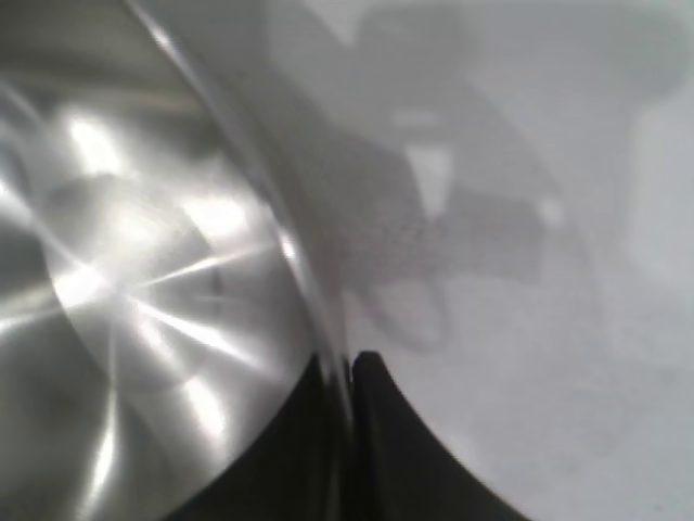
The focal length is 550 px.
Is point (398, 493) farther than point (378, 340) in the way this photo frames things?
No

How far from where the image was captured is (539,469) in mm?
134

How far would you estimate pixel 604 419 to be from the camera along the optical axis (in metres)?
0.127

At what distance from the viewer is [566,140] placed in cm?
11.9

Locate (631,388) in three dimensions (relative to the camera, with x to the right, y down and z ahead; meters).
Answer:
(0.063, 0.031, 0.125)

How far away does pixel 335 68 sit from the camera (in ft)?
0.425

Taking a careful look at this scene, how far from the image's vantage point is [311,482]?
73 millimetres

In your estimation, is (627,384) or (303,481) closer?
(303,481)

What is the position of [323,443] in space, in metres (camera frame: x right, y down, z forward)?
(-0.004, 0.030, 0.085)

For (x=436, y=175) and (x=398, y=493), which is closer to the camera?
(x=398, y=493)

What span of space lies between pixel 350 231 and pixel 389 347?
0.031 metres

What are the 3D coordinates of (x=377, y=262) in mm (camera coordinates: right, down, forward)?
(7, 3, 137)

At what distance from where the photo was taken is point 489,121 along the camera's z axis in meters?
0.122

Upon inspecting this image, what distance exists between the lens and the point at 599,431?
12.8 centimetres

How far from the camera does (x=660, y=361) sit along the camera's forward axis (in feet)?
0.405

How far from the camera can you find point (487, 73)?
0.394 feet

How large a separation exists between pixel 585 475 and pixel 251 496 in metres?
0.094

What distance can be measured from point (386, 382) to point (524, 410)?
0.047 metres
